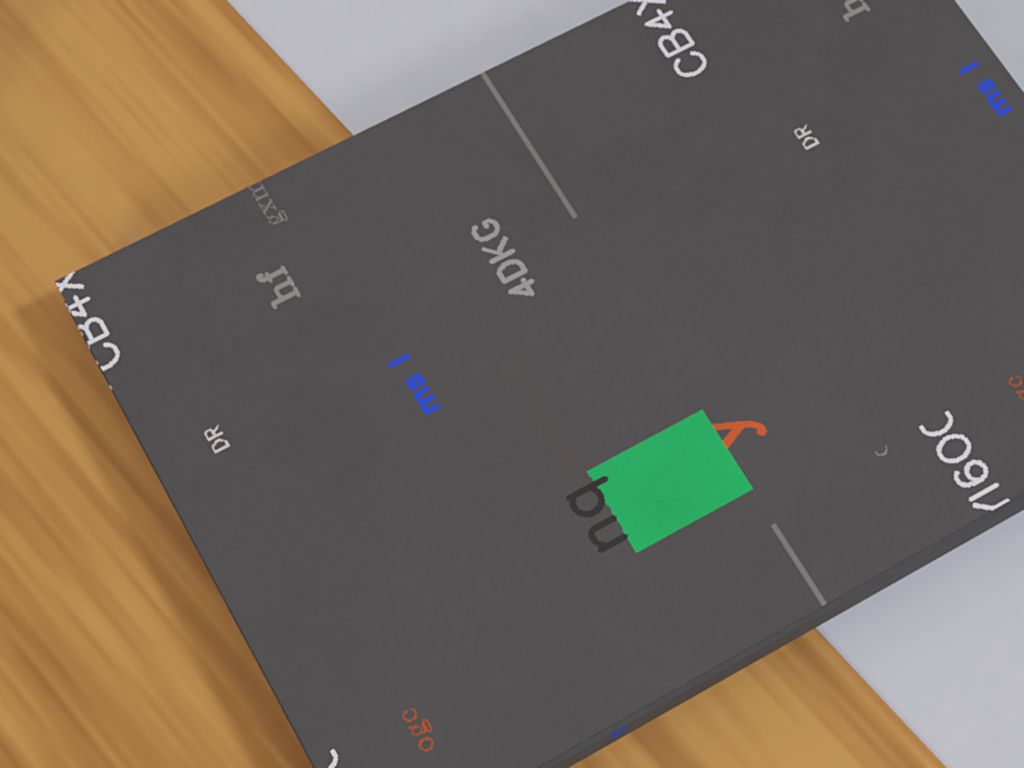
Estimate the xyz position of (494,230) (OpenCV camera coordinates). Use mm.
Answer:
(-3, -28, 385)

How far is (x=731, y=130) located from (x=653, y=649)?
0.330ft

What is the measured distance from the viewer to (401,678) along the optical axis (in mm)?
353

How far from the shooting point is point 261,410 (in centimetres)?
37.1

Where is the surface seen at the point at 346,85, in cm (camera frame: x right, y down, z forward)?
(-3.2, -5.7, 40.7)

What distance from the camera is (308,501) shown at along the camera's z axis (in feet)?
1.197

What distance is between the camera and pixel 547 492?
36.6 centimetres

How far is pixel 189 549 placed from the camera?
1.220 ft

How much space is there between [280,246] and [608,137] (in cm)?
6.4

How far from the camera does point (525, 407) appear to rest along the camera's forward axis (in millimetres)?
372

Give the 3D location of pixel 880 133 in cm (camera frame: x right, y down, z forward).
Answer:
(6.8, -4.7, 39.3)

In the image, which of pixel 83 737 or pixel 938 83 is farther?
pixel 938 83

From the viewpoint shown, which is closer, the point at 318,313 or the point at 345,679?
the point at 345,679

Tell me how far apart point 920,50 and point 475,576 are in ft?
0.437

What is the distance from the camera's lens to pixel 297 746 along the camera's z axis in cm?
35.9

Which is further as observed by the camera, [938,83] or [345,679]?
[938,83]

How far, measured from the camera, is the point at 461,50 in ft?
1.347

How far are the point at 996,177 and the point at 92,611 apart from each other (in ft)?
0.594

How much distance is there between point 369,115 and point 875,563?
0.129m

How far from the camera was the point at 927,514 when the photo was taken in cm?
36.5

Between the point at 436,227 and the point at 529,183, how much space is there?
0.063ft
